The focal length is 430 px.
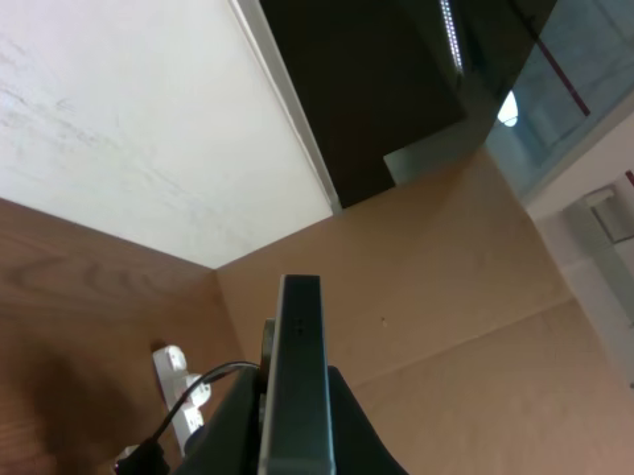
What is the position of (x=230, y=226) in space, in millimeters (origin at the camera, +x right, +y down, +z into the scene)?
(-188, -24, 922)

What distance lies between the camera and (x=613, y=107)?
220.5cm

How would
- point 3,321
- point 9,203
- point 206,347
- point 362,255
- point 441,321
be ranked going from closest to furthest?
1. point 3,321
2. point 9,203
3. point 206,347
4. point 441,321
5. point 362,255

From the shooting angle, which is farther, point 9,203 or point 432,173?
point 432,173

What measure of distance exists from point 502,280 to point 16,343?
923mm

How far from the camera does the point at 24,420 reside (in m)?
0.407

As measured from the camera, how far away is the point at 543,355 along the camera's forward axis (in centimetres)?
93.0

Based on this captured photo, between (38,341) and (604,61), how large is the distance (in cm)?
329.9

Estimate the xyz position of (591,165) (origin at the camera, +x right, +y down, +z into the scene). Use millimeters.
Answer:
(1617, -426, 2613)

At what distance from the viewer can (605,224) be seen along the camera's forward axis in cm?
304.2

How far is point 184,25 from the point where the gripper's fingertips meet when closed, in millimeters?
414

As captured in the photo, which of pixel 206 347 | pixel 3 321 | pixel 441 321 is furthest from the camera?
pixel 441 321

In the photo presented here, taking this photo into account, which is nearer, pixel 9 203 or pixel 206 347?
pixel 9 203

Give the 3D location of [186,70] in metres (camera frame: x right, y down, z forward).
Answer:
(-0.143, -0.183, 0.461)

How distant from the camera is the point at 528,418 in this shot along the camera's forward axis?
2.962 feet

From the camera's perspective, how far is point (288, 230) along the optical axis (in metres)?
1.099

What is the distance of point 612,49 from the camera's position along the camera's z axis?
2.626 m

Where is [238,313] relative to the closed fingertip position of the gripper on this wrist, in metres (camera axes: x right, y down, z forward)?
(-0.201, 0.165, 1.023)

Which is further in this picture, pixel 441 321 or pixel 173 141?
pixel 441 321

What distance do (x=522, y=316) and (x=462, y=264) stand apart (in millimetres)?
165

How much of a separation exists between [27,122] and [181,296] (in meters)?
0.528

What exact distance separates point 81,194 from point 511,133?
11.350ft

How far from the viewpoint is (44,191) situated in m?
0.542

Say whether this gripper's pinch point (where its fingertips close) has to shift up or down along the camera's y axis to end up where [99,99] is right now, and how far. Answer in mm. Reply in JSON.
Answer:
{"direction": "up", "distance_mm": 182}

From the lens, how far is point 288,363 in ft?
0.268

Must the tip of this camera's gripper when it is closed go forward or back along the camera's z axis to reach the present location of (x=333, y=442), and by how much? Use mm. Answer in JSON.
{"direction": "back", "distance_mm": 31}
